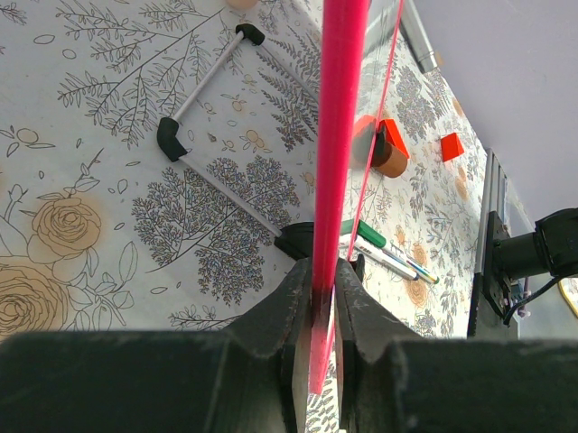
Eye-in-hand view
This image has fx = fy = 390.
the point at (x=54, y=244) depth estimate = 17.7 centimetres
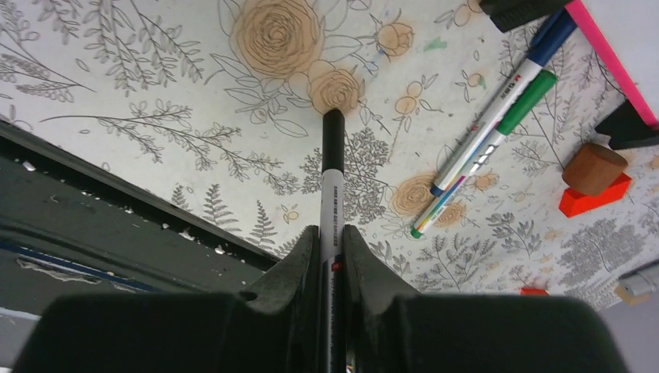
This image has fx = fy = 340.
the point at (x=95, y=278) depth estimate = 22.3 centimetres
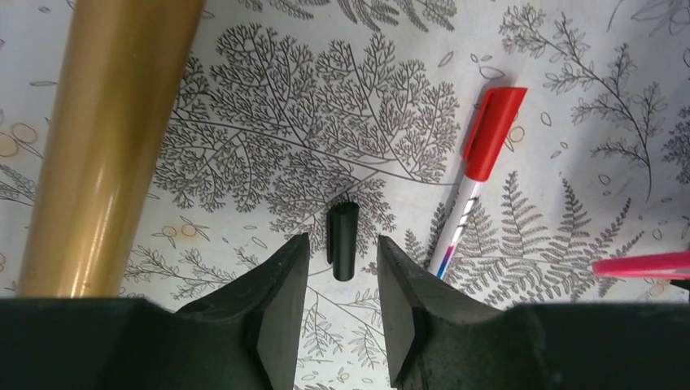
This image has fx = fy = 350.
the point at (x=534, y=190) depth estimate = 17.4 centimetres
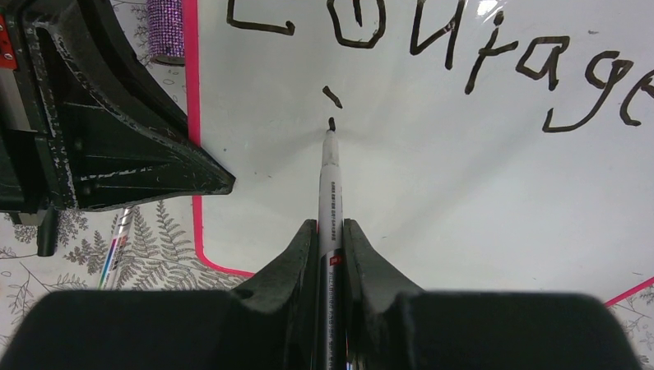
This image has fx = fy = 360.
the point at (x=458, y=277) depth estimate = 27.8 centimetres
